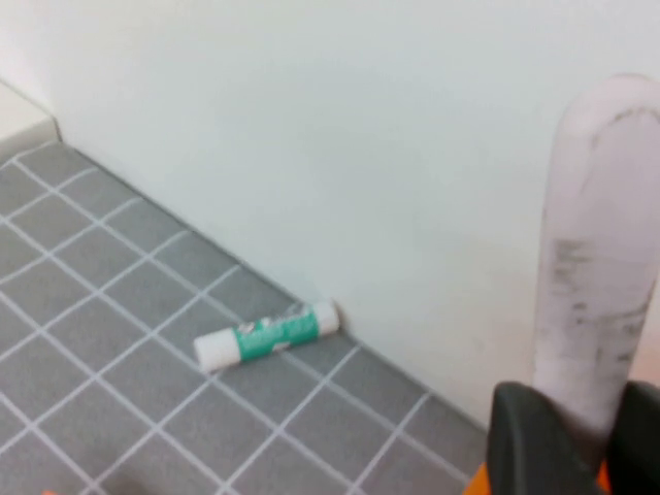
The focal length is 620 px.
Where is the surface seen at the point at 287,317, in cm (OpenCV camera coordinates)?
(-2.3, 3.2, 35.9)

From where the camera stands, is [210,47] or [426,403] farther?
[426,403]

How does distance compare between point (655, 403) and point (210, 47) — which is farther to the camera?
point (210, 47)

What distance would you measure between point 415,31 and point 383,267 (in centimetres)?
11.8

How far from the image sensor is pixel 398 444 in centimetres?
32.3

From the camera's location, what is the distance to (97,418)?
323mm

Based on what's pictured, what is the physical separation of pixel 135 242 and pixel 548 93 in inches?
11.40

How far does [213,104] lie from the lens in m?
0.312

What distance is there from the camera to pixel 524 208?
9.33 inches

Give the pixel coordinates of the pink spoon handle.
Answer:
(598,259)

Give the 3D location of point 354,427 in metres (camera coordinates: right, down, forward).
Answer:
(0.014, 0.087, 0.328)

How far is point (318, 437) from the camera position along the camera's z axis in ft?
1.060

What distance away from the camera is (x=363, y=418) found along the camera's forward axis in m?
0.333

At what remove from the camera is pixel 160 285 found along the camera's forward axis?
1.275 feet

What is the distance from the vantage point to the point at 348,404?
338 mm

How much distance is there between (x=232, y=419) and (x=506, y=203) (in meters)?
0.180

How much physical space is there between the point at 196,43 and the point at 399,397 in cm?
20.9

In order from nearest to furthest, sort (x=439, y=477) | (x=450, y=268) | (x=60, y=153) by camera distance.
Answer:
(x=450, y=268) → (x=439, y=477) → (x=60, y=153)
